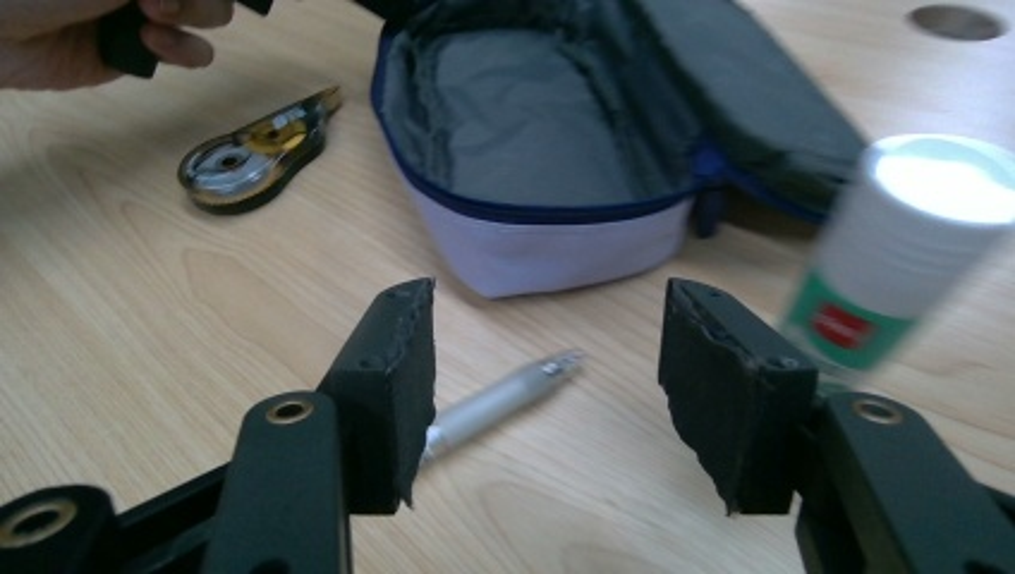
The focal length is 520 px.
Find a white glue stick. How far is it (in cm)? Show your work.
Pixel: (894, 254)
Endpoints: (846, 191), (947, 292)
Apparent size = sqrt((947 - 846)**2 + (292 - 191)**2) = 143 px
Real size ~ 2.6 cm
Distance = focal length * real size / apparent size = 520 * 2.6 / 143 = 9.5 cm
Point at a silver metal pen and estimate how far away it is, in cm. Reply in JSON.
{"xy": [503, 398], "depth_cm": 16.7}
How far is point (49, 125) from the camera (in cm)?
31.3
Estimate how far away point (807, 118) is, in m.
0.197
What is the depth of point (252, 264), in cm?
22.4
